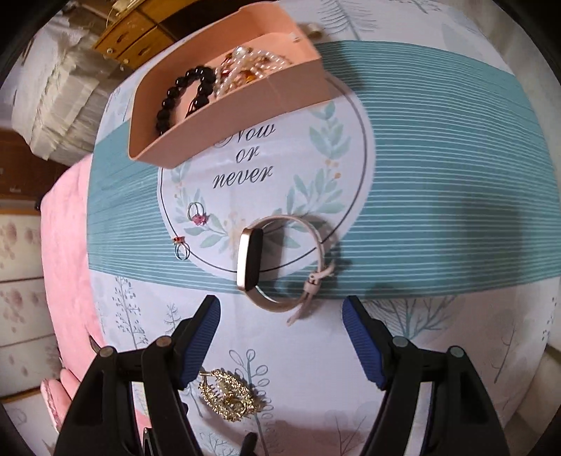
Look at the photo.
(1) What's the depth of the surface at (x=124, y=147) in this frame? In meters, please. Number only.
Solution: 0.220
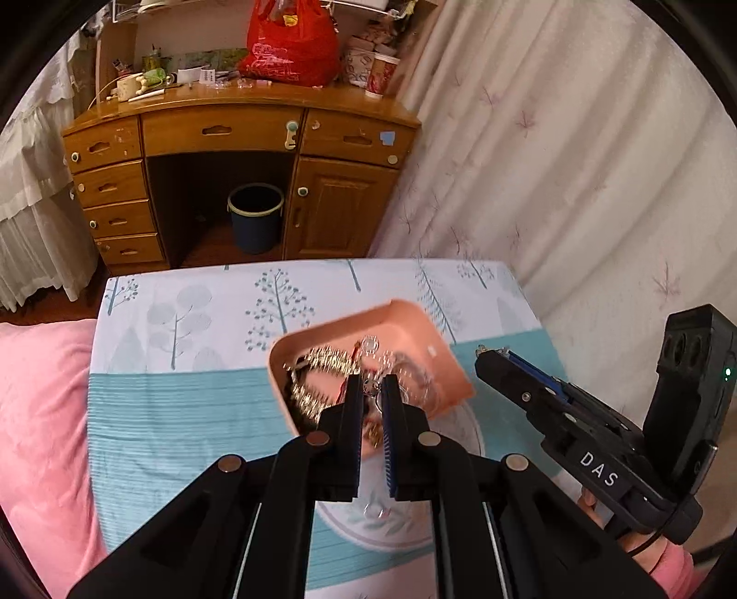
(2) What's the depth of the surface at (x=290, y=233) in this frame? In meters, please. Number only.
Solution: 0.992
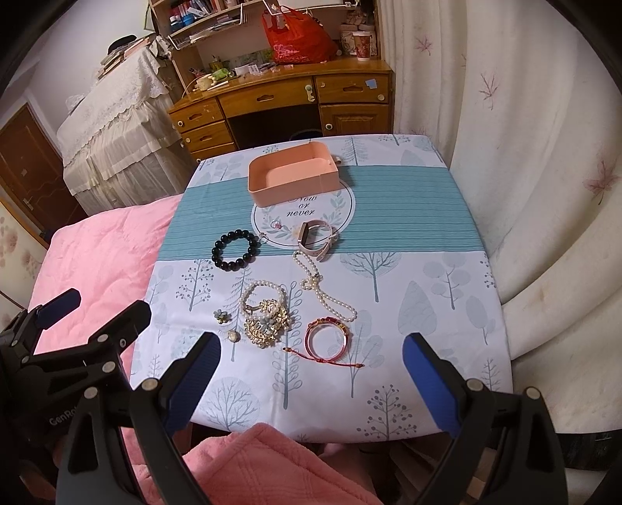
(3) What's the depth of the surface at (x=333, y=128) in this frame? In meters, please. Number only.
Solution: 1.045
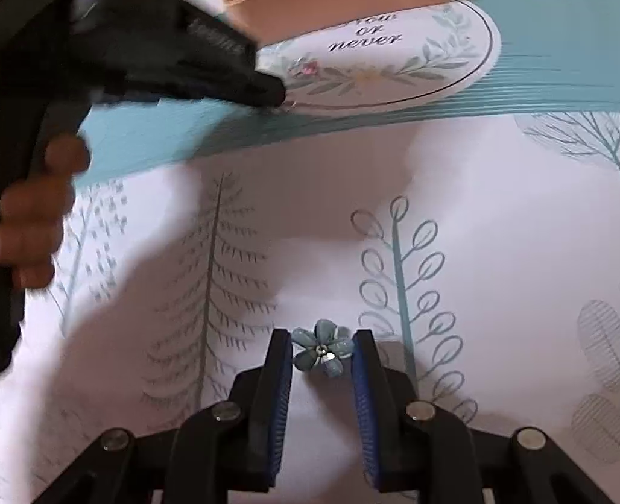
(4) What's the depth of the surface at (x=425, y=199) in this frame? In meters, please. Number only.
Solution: 0.156
